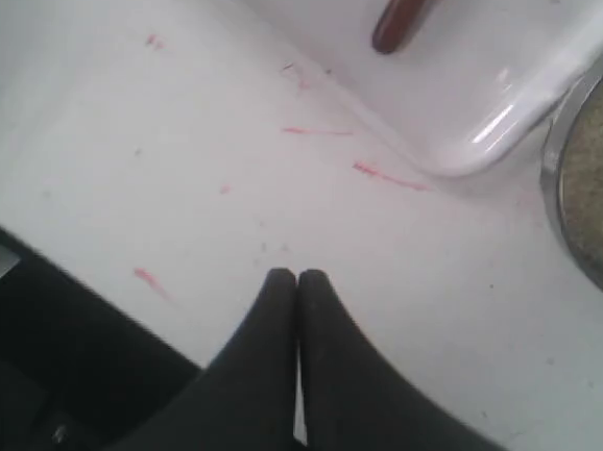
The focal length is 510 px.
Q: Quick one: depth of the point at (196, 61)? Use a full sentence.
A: In camera coordinates, the point at (196, 61) has a depth of 28.2 cm.
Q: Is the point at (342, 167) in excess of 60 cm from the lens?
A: no
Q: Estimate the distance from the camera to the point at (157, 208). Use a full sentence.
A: In camera coordinates, the point at (157, 208) has a depth of 30.1 cm.
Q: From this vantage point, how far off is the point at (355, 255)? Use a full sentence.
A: The scene depth at the point at (355, 255) is 29.8 cm.
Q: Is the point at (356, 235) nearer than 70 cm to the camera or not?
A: yes
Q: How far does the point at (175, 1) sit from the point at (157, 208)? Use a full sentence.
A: The actual distance between the point at (157, 208) and the point at (175, 1) is close to 11.7 cm.
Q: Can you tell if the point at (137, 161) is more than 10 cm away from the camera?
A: yes
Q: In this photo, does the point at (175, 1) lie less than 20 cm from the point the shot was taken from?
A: no
